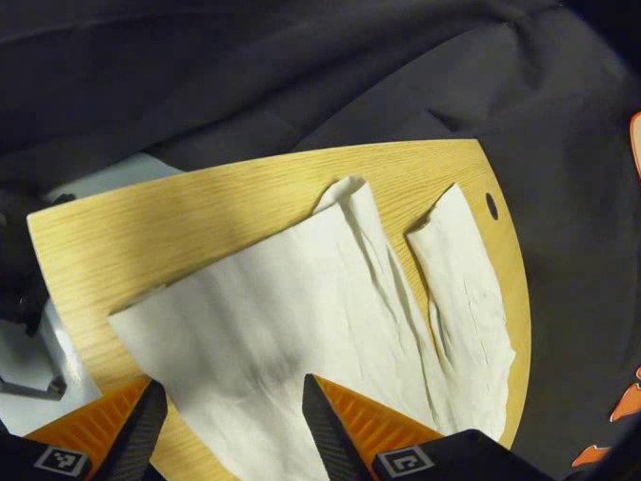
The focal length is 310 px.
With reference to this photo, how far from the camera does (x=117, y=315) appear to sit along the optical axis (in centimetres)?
12.0

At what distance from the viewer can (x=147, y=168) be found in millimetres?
834

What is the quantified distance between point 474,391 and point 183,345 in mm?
407

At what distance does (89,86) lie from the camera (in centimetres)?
35.8

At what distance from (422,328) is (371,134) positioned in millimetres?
554

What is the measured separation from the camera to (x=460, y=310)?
0.351 metres

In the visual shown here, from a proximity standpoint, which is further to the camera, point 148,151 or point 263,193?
point 148,151

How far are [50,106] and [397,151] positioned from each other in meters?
0.581

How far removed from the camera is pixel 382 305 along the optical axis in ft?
0.786

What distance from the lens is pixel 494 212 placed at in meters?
0.551

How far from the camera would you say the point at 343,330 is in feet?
0.684

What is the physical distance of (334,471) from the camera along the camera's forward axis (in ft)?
0.258

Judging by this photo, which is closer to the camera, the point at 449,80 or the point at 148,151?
the point at 449,80

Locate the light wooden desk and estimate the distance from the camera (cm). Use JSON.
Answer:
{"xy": [158, 221], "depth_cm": 14.8}

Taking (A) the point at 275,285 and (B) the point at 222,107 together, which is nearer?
(A) the point at 275,285

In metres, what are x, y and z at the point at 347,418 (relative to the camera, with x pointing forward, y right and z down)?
(0.100, 0.016, 0.077)

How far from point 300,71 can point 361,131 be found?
0.695 feet

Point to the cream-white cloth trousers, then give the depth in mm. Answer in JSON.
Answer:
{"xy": [310, 326], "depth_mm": 192}

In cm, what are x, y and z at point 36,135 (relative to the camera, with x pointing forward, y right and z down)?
(37.6, -54.1, -26.2)
